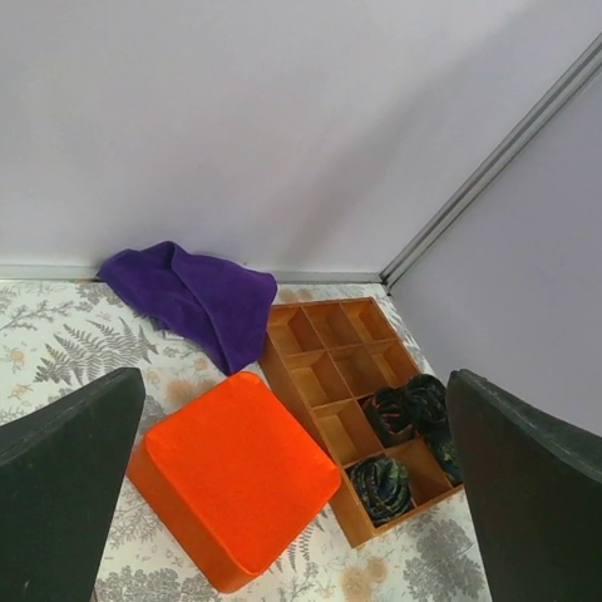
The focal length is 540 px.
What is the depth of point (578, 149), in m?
0.86
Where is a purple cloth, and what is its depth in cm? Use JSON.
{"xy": [208, 297], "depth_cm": 74.6}
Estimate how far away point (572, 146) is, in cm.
86.6
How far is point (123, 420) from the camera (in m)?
0.13
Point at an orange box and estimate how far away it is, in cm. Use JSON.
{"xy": [235, 477], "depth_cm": 57.4}
